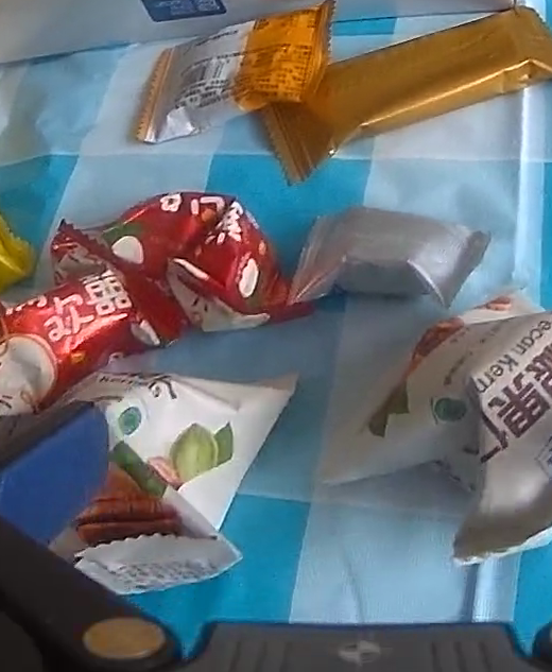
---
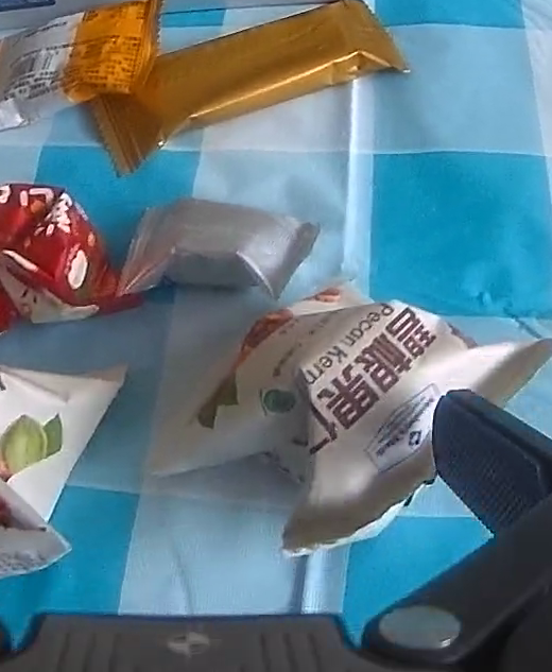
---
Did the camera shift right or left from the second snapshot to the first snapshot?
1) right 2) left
2
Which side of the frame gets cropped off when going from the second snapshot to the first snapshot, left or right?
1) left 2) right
2
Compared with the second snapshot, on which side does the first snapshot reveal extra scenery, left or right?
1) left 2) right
1
